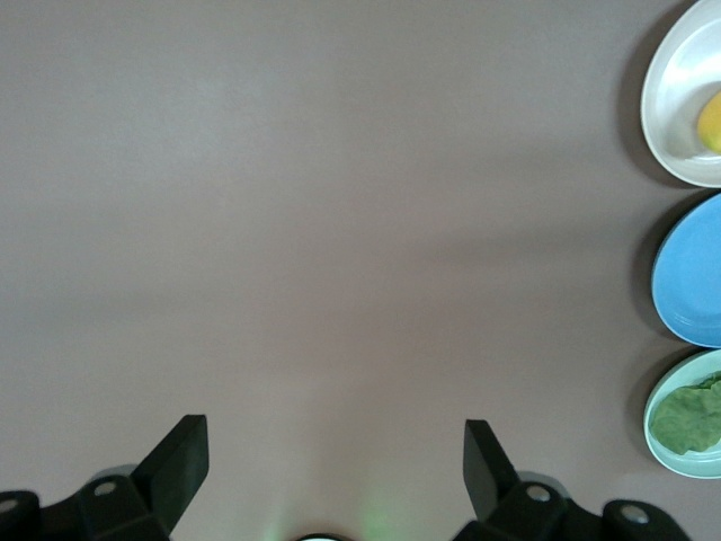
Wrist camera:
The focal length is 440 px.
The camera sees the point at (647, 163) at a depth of 484 millimeters.
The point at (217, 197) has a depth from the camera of 503 millimeters.
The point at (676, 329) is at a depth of 522 millimeters.
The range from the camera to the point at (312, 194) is 500 millimeters.
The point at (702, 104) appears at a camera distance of 459 millimeters.
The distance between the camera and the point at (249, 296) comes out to 541 millimeters.
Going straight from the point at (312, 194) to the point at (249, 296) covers 151 millimeters.
